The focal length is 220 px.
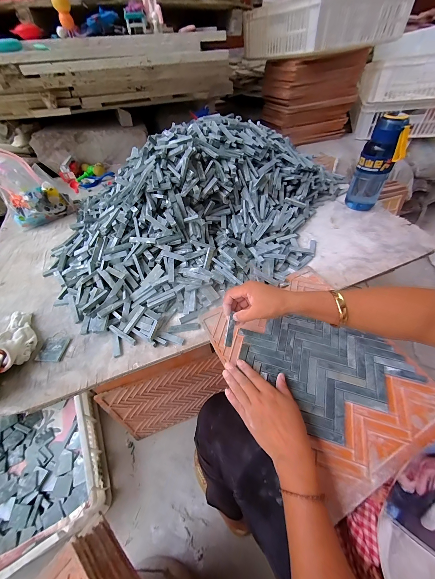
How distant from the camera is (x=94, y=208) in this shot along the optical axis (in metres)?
0.632

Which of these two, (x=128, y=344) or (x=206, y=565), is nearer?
(x=128, y=344)

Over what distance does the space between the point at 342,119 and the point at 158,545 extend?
1.652 metres

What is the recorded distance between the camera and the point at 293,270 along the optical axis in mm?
531

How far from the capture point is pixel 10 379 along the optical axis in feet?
1.297

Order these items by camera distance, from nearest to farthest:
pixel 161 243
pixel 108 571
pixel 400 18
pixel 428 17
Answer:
pixel 108 571
pixel 161 243
pixel 400 18
pixel 428 17

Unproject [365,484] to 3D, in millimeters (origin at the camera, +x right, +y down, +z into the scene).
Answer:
(199, 262, 302)

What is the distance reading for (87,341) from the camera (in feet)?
1.466

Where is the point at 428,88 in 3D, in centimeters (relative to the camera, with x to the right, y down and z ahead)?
(83.8, -79.9, 89.1)

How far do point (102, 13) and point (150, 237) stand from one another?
649 millimetres

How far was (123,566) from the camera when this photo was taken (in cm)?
32.1

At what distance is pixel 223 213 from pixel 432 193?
127.2 cm

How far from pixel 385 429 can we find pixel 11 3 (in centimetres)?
123.9

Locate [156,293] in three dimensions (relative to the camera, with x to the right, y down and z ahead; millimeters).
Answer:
(-133, 8, 490)

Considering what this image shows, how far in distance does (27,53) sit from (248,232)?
70.0 centimetres

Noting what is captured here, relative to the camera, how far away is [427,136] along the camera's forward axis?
993 mm

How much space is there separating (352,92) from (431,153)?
479mm

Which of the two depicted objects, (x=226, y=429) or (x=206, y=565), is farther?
(x=206, y=565)

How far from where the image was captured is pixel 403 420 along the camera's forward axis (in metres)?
0.342

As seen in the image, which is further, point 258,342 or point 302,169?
point 302,169

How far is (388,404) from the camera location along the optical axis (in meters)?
0.354

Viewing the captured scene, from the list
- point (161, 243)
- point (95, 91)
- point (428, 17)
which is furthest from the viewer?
point (428, 17)

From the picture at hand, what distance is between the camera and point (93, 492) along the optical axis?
21.15 inches
